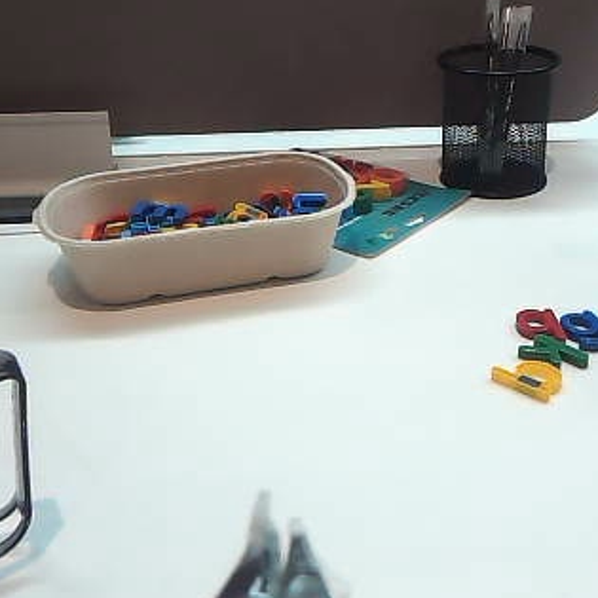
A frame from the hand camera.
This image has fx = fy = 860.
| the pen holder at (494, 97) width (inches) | 3.0 |
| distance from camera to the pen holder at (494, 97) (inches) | 24.4 |
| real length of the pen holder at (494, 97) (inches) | 4.5 |
